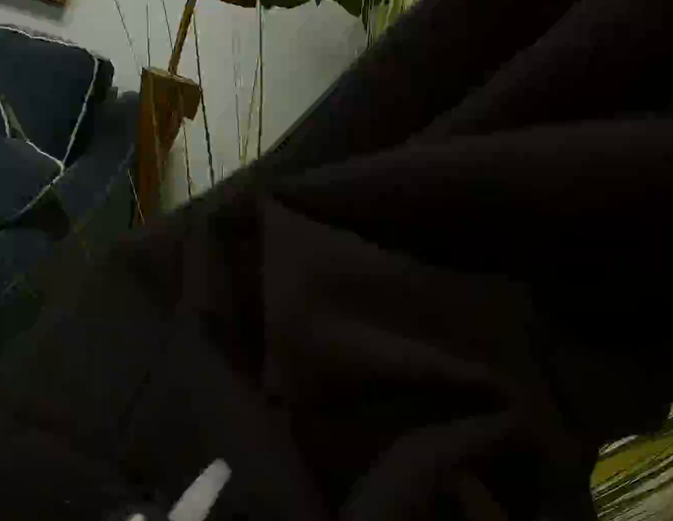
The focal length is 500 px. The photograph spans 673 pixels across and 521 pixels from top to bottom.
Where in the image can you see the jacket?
(539, 146)

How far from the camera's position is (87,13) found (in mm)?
1326

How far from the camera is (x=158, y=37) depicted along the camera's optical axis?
4.475ft

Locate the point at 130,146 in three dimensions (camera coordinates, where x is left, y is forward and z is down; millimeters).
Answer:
(499, 1184, -279)

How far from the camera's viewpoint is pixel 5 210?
0.84 meters

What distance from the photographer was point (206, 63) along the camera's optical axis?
1.42m

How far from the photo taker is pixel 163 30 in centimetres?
135.7

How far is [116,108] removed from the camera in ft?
4.14

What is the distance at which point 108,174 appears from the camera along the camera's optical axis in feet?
3.59

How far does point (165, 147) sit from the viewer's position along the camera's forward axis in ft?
3.23

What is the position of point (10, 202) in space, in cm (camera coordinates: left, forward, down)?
(58.6, 84.3, -11.0)
